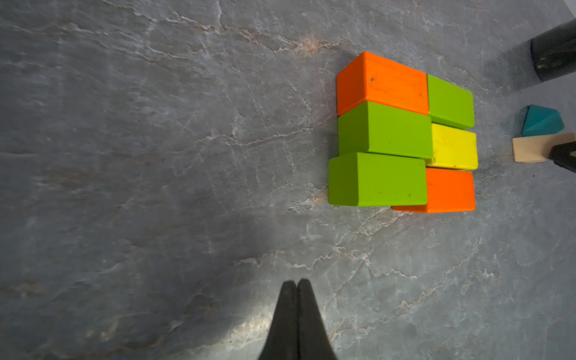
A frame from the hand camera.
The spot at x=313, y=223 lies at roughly 134 mm from the camera.
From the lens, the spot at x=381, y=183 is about 122 mm away.
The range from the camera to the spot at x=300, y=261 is 128 mm.
